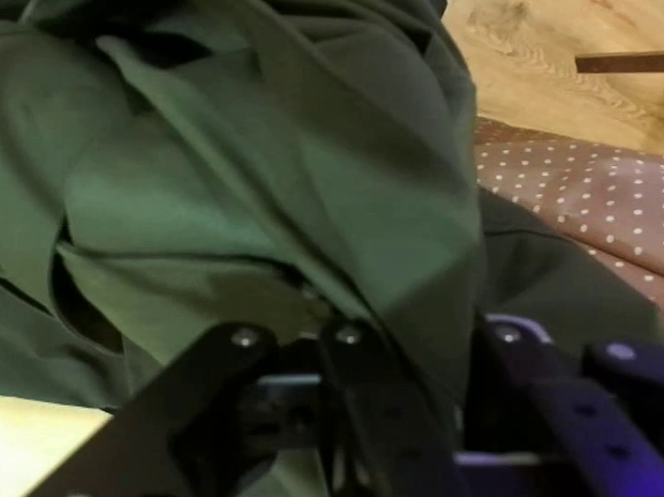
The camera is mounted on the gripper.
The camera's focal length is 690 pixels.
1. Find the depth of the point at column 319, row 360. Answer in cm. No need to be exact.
12
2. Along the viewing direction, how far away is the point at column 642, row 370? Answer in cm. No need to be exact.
12
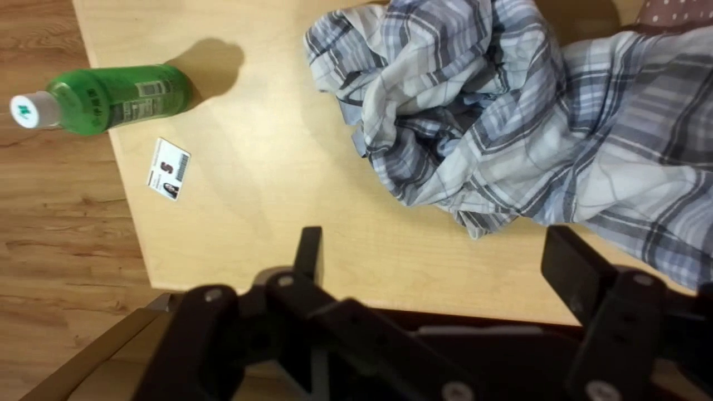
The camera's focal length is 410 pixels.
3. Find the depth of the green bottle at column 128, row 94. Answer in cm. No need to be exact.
45
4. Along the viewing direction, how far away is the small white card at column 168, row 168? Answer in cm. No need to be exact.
61
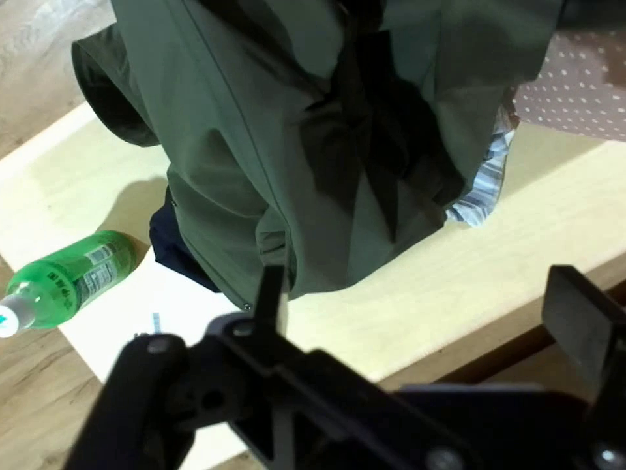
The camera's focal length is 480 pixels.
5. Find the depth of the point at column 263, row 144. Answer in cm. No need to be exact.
24
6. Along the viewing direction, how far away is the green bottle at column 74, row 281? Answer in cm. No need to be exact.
48
